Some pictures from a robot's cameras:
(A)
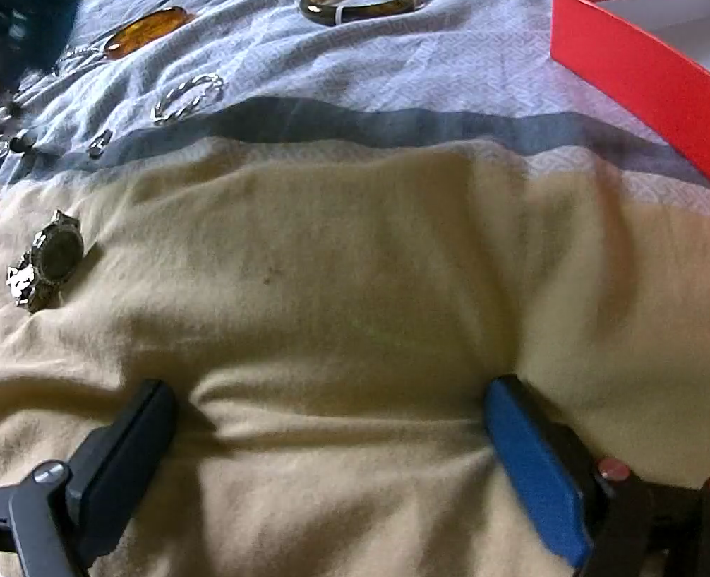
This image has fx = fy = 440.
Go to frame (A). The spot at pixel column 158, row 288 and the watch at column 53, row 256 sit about 55 millimetres from each other.
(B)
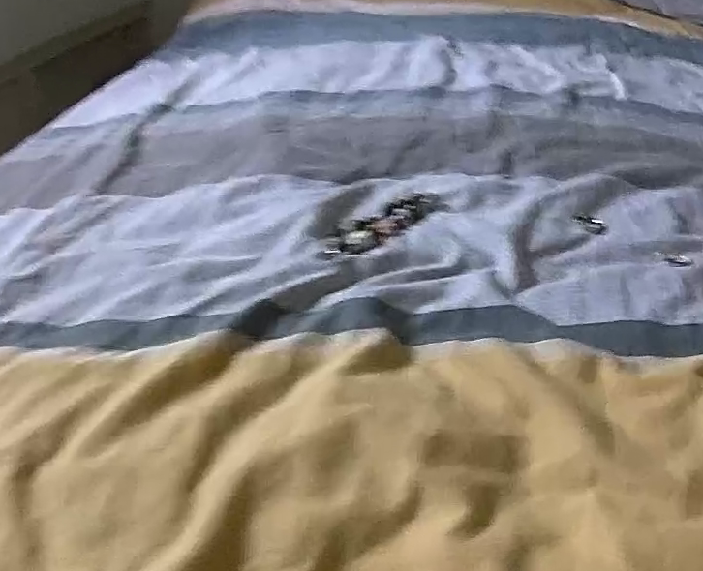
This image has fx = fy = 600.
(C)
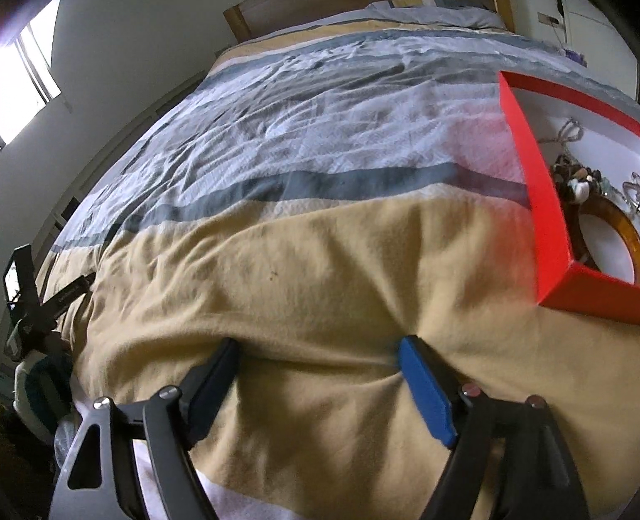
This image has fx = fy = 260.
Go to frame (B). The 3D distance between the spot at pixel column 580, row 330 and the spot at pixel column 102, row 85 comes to 1952 millimetres.
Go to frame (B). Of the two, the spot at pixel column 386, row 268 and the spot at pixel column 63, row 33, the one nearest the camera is the spot at pixel column 386, row 268.
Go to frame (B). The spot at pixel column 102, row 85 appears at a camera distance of 1824 millimetres.
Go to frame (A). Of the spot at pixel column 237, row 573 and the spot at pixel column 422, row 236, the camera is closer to the spot at pixel column 237, row 573.
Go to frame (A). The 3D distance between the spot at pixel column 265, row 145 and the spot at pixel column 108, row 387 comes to 100 millimetres.
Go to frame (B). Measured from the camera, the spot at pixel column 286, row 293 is 343 millimetres away.
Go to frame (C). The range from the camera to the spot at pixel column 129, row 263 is 192 millimetres.
